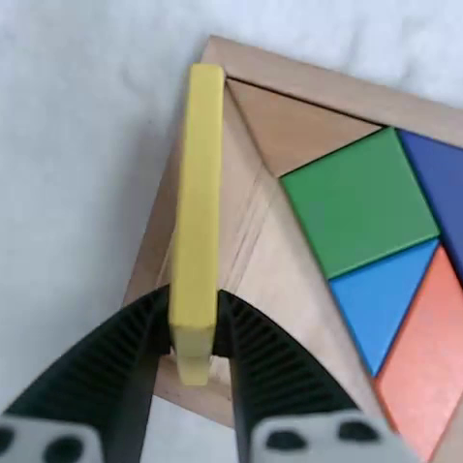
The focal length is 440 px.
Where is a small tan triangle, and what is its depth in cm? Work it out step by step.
Location: (293, 131)
Edges: (281, 176), (304, 103)
Apparent span = √((304 − 281)² + (176 − 103)²) = 77 px
True span ≈ 2.4 cm
Distance = focal length × true span / apparent span = 440 × 2.4 / 77 = 13.7 cm
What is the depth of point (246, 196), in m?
0.147
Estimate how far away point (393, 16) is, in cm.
13.9
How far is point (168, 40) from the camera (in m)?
0.153
